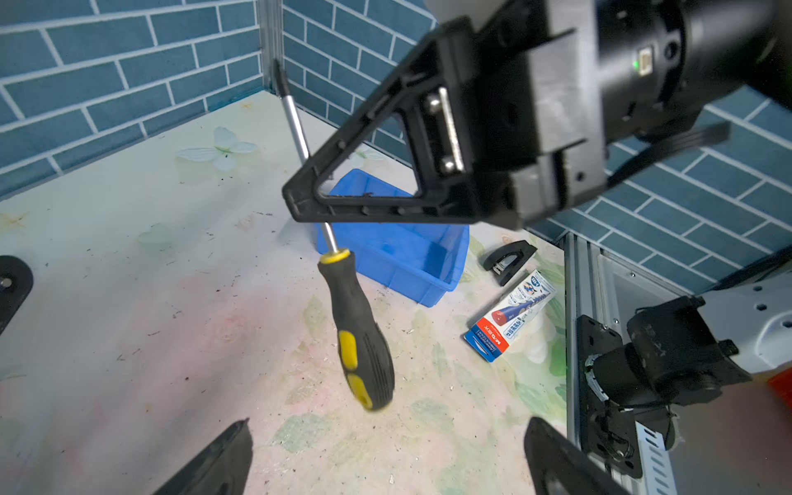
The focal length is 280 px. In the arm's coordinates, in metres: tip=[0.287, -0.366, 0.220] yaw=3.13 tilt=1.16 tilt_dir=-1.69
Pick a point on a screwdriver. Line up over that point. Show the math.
Screwdriver: at (364, 353)
Where the gripper would land: (326, 474)
Gap right in the picture ≈ -0.005 m (as if seen from straight overhead; perspective puts the point's pixel right of the landing spot)
Gap up in the picture ≈ 0.030 m
Picture right, in the arm's axes = (cos(yaw), sin(yaw)) = (cos(3.13), sin(3.13)) = (-1.000, 0.012)
Picture up, in the arm's axes = (-sin(yaw), cos(yaw)) = (-0.012, -1.000)
Move = gap right · picture right + gap up · picture up = -0.005 · (-1.000, 0.012) + 0.030 · (-0.012, -1.000) = (0.005, -0.030) m
Goal = tip + move = (0.287, -0.366) + (0.005, -0.030) = (0.292, -0.396) m
Distance to move = √(0.005² + (-0.030)²) = 0.030 m
Lined up before moving (within 0.02 m)? 0.030 ≥ 0.02, so no
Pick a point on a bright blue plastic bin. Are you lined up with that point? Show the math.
Bright blue plastic bin: at (430, 256)
Where the gripper would land: (326, 474)
Gap right in the picture ≈ 0.129 m
Gap up in the picture ≈ 0.265 m
Picture right, in the arm's axes = (cos(yaw), sin(yaw)) = (cos(3.13), sin(3.13)) = (-1.000, 0.012)
Picture up, in the arm's axes = (-sin(yaw), cos(yaw)) = (-0.012, -1.000)
Move = gap right · picture right + gap up · picture up = 0.129 · (-1.000, 0.012) + 0.265 · (-0.012, -1.000) = (-0.132, -0.263) m
Goal = tip + move = (0.287, -0.366) + (-0.132, -0.263) = (0.155, -0.629) m
Distance to move = √((-0.132)² + (-0.263)²) = 0.294 m
Lined up (within 0.02 m)? 0.294 ≥ 0.02, so no
